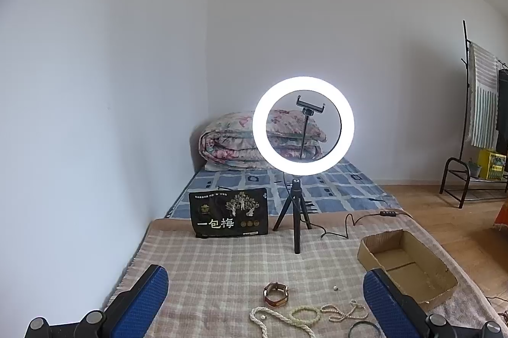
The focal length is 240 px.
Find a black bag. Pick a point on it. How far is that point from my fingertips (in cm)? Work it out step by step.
Where the fingertips would meet: at (262, 262), depth ≈ 13.1 cm
Black bag: at (231, 213), depth ≈ 69.9 cm
Forward = object depth − fingertip depth = 69.9 − 13.1 = 56.8 cm
Right of the fingertips ≈ -9.2 cm
Down from the fingertips ≈ 0.1 cm
Straight-line distance = √(forward² + right² + down²) = √(56.8² + (-9.2)² + 0.1²) = 57.5 cm
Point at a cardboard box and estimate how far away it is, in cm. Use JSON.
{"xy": [418, 273], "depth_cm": 50.4}
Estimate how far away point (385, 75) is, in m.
1.553
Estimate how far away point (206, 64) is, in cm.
153.2
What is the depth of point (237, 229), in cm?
71.1
